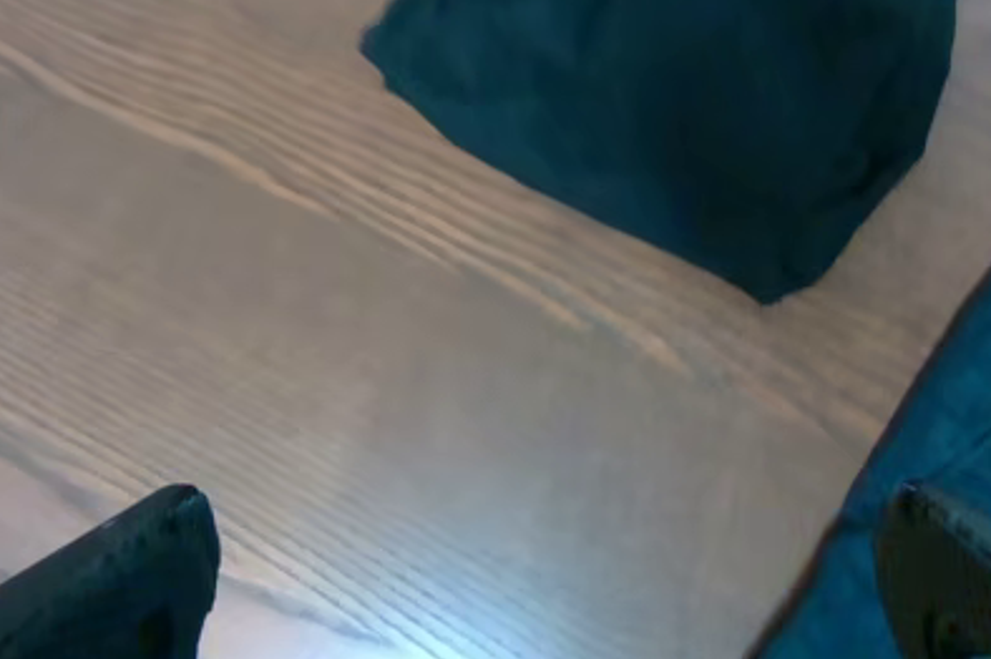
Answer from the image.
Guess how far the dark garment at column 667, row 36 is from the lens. 451 millimetres
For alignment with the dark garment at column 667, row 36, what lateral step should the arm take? 67 millimetres to the right
